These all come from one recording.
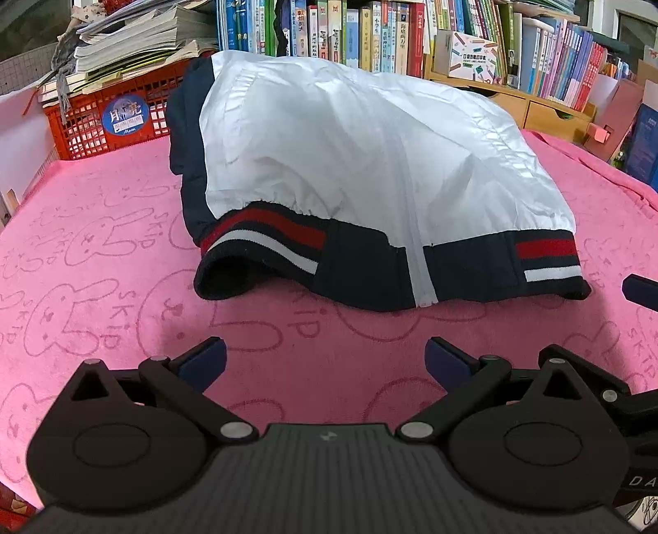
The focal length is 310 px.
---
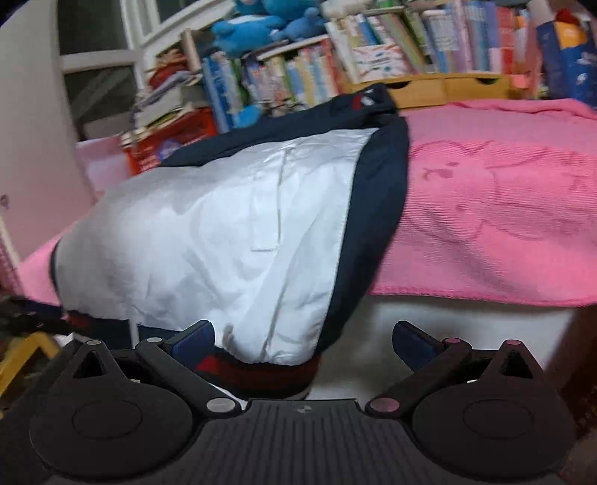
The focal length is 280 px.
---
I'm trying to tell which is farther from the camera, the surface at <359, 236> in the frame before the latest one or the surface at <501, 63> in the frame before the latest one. The surface at <501, 63> in the frame before the latest one
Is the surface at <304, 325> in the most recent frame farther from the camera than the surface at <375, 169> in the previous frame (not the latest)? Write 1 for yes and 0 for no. 0
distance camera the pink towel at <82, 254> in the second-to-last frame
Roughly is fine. About 22 cm
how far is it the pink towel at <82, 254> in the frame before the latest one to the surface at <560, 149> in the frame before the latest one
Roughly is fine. About 77 cm
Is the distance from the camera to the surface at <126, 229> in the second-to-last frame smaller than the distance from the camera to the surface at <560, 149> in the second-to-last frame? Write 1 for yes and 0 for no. 1
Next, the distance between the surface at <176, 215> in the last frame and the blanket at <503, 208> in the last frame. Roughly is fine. About 19 cm
